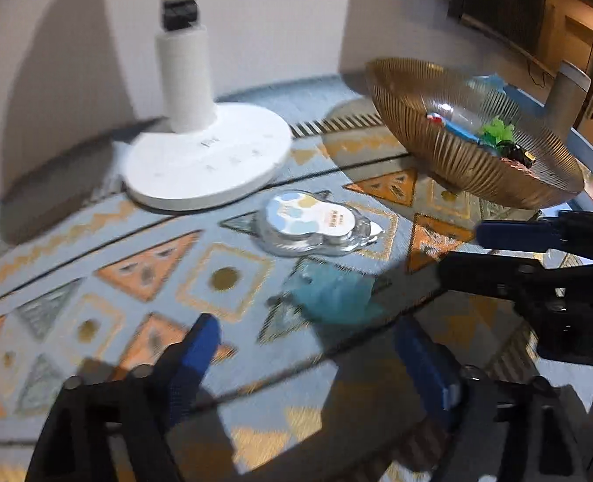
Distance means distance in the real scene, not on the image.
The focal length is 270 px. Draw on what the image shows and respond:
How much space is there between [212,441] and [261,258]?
109 mm

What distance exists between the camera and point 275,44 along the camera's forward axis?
0.850 ft

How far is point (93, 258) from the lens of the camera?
15.7cm

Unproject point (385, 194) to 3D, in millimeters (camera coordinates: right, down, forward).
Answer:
(72, -38, 207)

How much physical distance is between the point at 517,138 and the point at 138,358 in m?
0.46

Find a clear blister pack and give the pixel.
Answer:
(313,224)

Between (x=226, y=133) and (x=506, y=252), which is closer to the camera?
(x=506, y=252)

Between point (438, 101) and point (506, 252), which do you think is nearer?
point (506, 252)

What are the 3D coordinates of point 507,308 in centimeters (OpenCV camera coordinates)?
(15.0, 4.8, 14.4)

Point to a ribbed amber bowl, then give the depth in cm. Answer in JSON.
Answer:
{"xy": [462, 158], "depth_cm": 15.4}

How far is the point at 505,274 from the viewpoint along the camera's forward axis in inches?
3.30

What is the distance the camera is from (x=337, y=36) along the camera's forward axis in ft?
0.90

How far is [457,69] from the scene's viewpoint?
0.38 metres

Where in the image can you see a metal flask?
(567, 97)

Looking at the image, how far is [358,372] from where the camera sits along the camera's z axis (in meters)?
0.12

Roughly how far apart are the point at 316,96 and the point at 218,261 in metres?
0.27

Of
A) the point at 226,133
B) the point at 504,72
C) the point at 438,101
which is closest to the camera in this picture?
the point at 226,133

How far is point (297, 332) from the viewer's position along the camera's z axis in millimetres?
137

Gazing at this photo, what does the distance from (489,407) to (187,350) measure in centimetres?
9.8

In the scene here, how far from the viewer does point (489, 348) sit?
127mm
